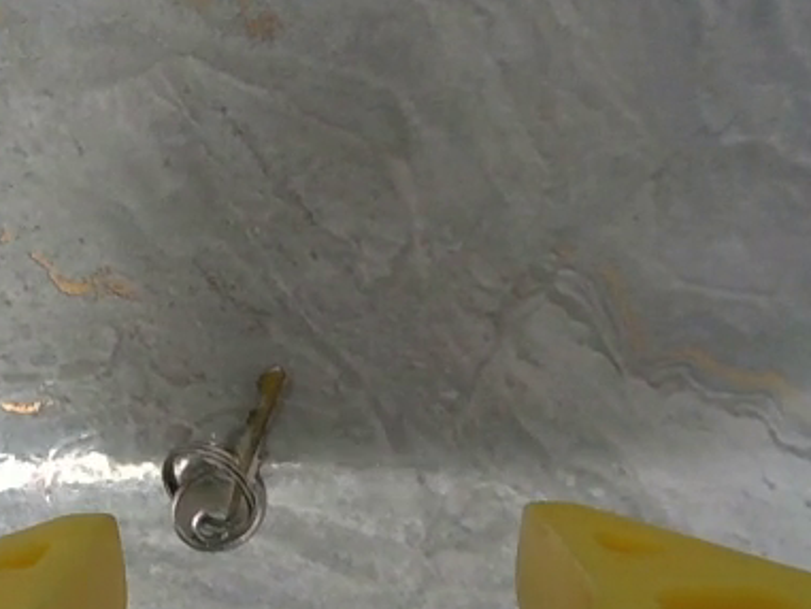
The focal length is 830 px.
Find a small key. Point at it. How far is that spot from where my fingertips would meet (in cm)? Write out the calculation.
Where the fingertips would meet: at (320, 548), depth ≈ 9.3 cm
Small key: at (262, 414), depth ≈ 12.6 cm
Forward = object depth - fingertip depth = 12.6 - 9.3 = 3.3 cm
Right of the fingertips ≈ -0.8 cm
Down from the fingertips ≈ -0.8 cm
Straight-line distance = √(forward² + right² + down²) = √(3.3² + (-0.8)² + (-0.8)²) = 3.5 cm
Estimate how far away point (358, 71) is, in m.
0.117
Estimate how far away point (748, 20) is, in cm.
11.7
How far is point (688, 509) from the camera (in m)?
0.130
